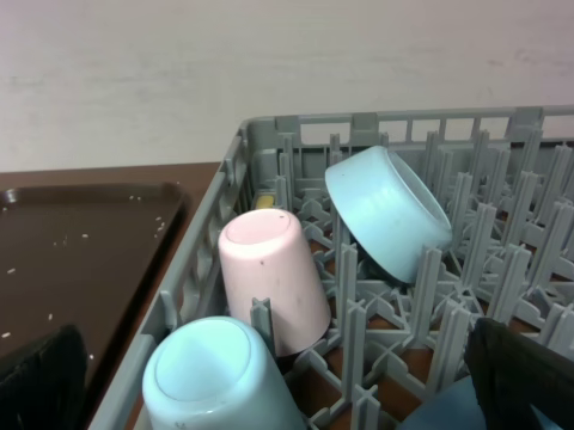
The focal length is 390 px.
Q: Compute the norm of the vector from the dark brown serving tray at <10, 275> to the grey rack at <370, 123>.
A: ~0.437 metres.
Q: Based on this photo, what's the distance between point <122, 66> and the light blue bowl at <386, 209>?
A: ~0.462 metres.
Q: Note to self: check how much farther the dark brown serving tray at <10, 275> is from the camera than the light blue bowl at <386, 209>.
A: ~0.111 metres.
